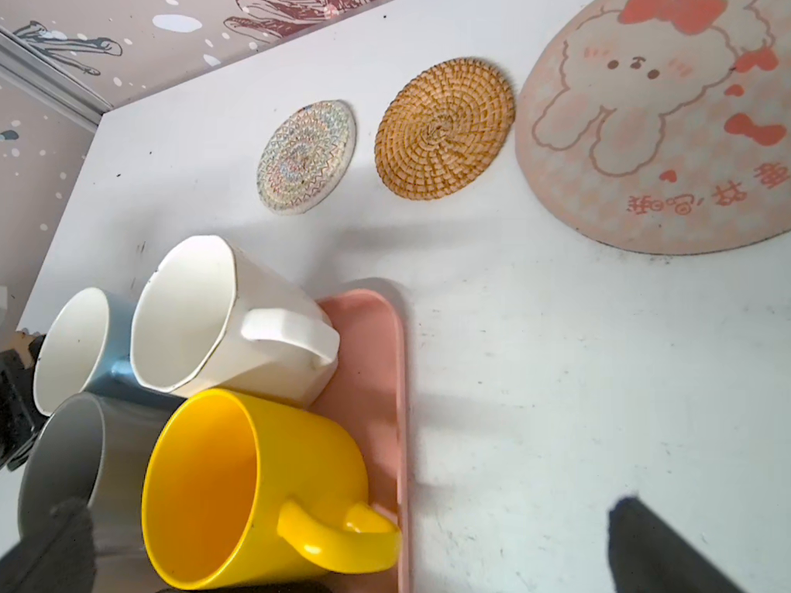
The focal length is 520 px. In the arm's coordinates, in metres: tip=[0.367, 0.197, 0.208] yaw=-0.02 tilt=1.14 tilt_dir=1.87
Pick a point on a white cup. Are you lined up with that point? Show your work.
White cup: pixel (252, 325)
Going straight down, the gripper lands at: (590, 559)
Gap right in the image ≈ -0.114 m
Gap up in the image ≈ 0.094 m
Image right, in the arm's axes = (cos(yaw), sin(yaw)) = (cos(-0.02), sin(-0.02)) = (1.000, -0.020)
Image up, in the arm's axes = (-sin(yaw), cos(yaw)) = (0.020, 1.000)
Move = gap right × image right + gap up × image up = -0.114 × (1.000, -0.020) + 0.094 × (0.020, 1.000) = (-0.112, 0.096) m
Goal = tip + move = (0.367, 0.197) + (-0.112, 0.096) = (0.255, 0.293) m
Distance to move = √((-0.112)² + 0.096²) = 0.148 m
Lined up (within 0.02 m)? 0.148 ≥ 0.02, so no
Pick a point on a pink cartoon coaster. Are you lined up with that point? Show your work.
Pink cartoon coaster: pixel (711, 103)
Going straight down, the gripper lands at: (590, 559)
Gap right in the image ≈ 0.110 m
Gap up in the image ≈ 0.190 m
Image right, in the arm's axes = (cos(yaw), sin(yaw)) = (cos(-0.02), sin(-0.02)) = (1.000, -0.020)
Image up, in the arm's axes = (-sin(yaw), cos(yaw)) = (0.020, 1.000)
Move = gap right × image right + gap up × image up = 0.110 × (1.000, -0.020) + 0.190 × (0.020, 1.000) = (0.114, 0.188) m
Goal = tip + move = (0.367, 0.197) + (0.114, 0.188) = (0.481, 0.385) m
Distance to move = √(0.114² + 0.188²) = 0.220 m
Lined up (within 0.02 m)? 0.220 ≥ 0.02, so no
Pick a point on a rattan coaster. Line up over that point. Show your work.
Rattan coaster: pixel (442, 129)
Going straight down, the gripper lands at: (590, 559)
Gap right in the image ≈ -0.037 m
Gap up in the image ≈ 0.247 m
Image right, in the arm's axes = (cos(yaw), sin(yaw)) = (cos(-0.02), sin(-0.02)) = (1.000, -0.020)
Image up, in the arm's axes = (-sin(yaw), cos(yaw)) = (0.020, 1.000)
Move = gap right × image right + gap up × image up = -0.037 × (1.000, -0.020) + 0.247 × (0.020, 1.000) = (-0.032, 0.248) m
Goal = tip + move = (0.367, 0.197) + (-0.032, 0.248) = (0.335, 0.445) m
Distance to move = √((-0.032)² + 0.248²) = 0.250 m
Lined up to begin with (within 0.02 m)? 0.250 ≥ 0.02, so no
